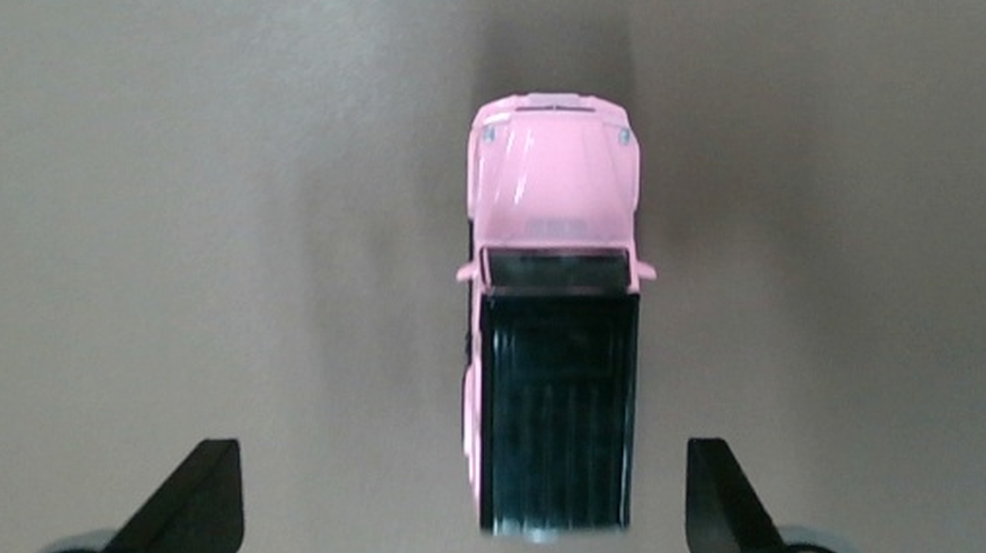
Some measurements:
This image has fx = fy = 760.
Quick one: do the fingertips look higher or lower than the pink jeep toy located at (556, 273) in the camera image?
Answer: lower
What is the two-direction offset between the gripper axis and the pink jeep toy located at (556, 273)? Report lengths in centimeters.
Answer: right 2.1 cm / up 3.4 cm
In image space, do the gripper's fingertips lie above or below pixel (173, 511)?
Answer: above
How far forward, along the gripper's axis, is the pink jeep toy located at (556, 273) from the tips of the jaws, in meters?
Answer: around 0.030 m
